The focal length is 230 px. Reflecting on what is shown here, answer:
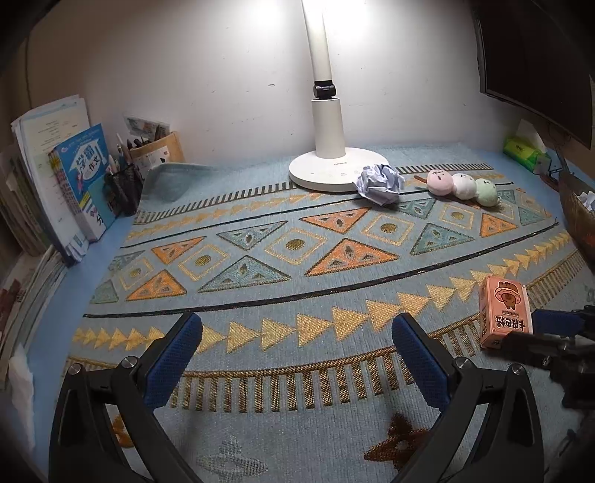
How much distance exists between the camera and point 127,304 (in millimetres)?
194

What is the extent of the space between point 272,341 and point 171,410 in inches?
3.69

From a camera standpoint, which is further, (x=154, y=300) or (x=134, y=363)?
(x=154, y=300)

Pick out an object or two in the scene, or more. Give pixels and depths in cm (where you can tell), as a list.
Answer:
- green tissue pack (524, 150)
- dark monitor (539, 55)
- three-ball plush skewer (460, 185): 23.3 cm
- crumpled paper ball (379, 183): 23.6 cm
- white desk lamp (327, 156): 35.2 cm
- mesh pen holder (121, 187)

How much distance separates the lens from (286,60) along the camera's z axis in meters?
0.30

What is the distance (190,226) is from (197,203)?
0.216 ft

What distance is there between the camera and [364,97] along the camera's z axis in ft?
1.15

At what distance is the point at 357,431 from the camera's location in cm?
9.6

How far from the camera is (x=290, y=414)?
110mm

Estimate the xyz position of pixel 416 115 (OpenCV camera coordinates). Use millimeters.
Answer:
(251, -275, 367)

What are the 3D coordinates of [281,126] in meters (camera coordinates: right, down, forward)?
(-0.026, -0.225, 0.380)

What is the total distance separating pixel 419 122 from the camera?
0.38 m

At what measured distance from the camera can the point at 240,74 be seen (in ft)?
1.02

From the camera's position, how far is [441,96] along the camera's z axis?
33.4 centimetres

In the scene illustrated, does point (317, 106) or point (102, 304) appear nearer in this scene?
point (102, 304)

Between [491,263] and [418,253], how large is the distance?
0.08 metres

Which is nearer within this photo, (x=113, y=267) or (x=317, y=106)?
(x=113, y=267)

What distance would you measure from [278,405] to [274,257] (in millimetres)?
135
